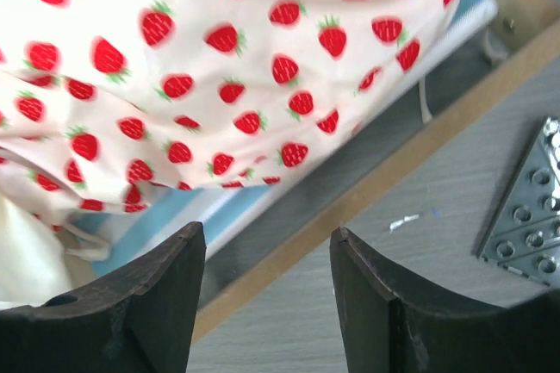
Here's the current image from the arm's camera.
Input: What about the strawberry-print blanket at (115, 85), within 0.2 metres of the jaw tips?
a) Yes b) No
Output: a
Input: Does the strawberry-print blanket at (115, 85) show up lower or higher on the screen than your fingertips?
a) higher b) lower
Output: a
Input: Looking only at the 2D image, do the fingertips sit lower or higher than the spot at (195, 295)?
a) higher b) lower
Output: a
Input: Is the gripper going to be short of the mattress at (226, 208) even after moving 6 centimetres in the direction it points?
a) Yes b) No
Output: a
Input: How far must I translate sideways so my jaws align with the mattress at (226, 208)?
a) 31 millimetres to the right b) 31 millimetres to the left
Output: b
